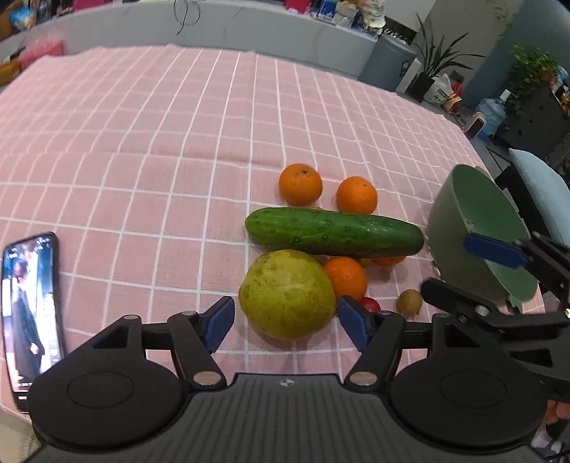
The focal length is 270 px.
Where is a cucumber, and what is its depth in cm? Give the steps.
Position in the image: (307, 230)
Edges: (332, 255), (336, 211)
Size in pixels = sqrt((336 - 332)**2 + (255 - 211)**2) = 44 px
True size ~ 3.6 cm
Depth = focal length * true size / size in pixels = 270 * 3.6 / 44 = 22.1 cm
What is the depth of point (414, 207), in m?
0.331
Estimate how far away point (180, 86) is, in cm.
33.4
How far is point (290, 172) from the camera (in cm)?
25.8
